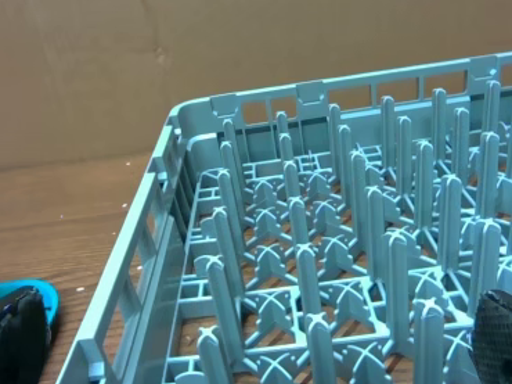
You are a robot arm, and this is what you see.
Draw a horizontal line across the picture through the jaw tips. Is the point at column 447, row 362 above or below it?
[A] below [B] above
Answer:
A
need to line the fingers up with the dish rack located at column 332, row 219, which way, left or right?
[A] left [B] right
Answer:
B
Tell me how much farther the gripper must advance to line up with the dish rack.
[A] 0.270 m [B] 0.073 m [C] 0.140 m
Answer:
A
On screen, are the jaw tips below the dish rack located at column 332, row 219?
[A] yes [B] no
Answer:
A
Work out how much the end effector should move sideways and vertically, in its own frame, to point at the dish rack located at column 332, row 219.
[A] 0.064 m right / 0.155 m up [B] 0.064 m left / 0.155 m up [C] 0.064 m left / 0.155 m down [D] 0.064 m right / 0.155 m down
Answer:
D
